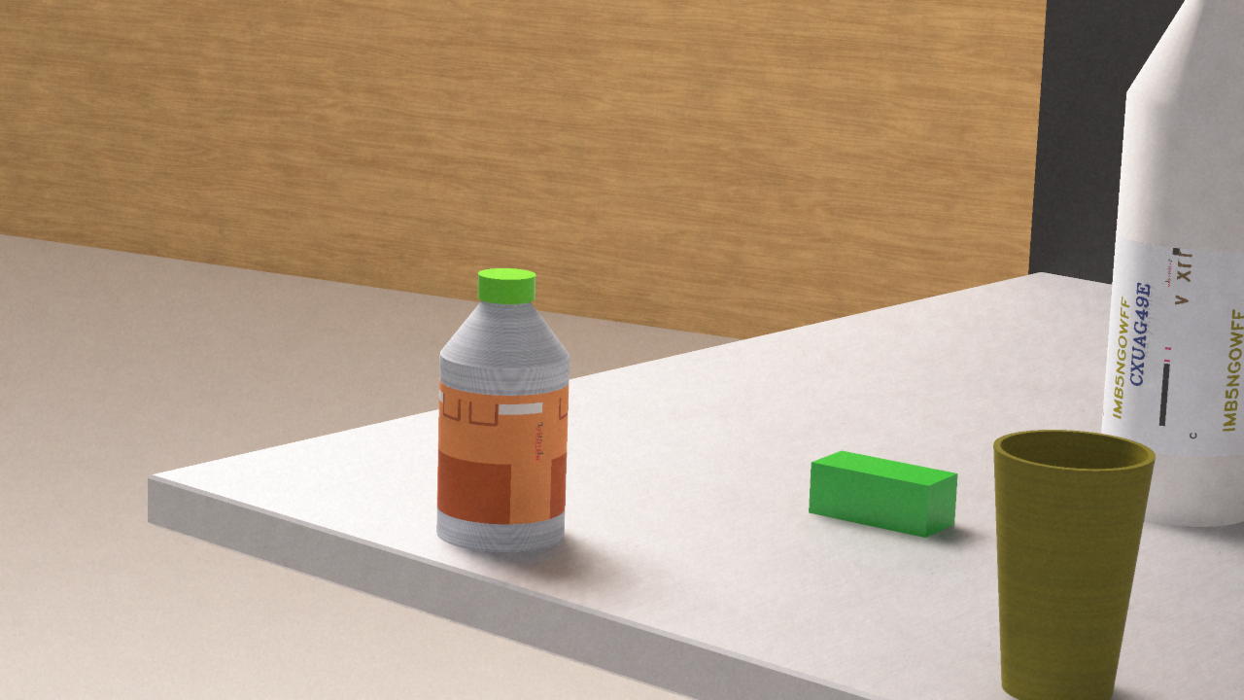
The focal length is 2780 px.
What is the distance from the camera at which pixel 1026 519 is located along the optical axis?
1.22 m

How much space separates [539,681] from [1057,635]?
2.41 m

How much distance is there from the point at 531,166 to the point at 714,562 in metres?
4.40

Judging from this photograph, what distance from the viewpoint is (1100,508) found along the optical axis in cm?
121.1

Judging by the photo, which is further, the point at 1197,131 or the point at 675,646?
the point at 1197,131

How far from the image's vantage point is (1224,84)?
148.6 cm

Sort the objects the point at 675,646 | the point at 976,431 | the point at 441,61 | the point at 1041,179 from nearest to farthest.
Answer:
the point at 675,646 < the point at 976,431 < the point at 1041,179 < the point at 441,61

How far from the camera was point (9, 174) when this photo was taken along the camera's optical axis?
6.45 meters

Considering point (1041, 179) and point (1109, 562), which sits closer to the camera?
point (1109, 562)

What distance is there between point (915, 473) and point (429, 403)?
11.661ft

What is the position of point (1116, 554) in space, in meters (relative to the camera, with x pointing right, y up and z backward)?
(0.217, -0.090, -1.222)

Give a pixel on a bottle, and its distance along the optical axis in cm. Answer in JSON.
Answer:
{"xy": [502, 423], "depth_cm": 142.8}

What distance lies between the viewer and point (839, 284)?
18.136 ft

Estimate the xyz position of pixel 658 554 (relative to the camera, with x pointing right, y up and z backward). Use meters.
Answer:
(0.019, -0.107, -1.448)

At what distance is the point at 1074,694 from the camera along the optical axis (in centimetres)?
123.8

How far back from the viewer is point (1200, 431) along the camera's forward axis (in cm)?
152.2

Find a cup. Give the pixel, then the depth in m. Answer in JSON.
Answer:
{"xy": [1066, 557], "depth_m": 1.218}

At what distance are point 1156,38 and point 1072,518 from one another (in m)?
1.01

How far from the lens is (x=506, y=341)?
142.8cm
